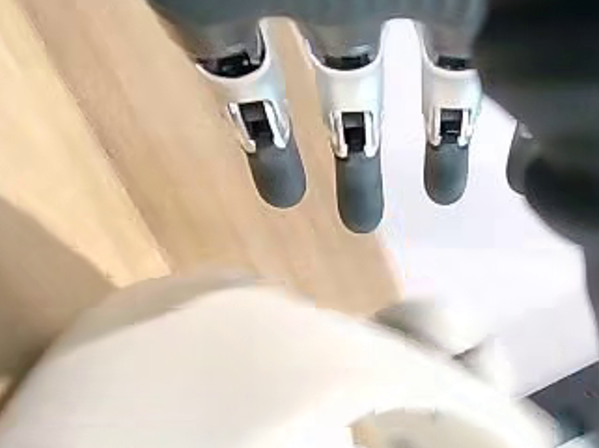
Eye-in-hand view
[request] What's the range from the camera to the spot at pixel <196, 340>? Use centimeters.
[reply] 7.1 cm
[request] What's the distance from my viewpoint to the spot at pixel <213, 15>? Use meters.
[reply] 0.082 m
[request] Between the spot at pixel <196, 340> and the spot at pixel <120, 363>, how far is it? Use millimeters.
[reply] 9 mm
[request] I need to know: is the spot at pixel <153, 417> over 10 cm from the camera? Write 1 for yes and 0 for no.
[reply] 0
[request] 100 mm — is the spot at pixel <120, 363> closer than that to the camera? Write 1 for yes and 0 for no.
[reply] 1
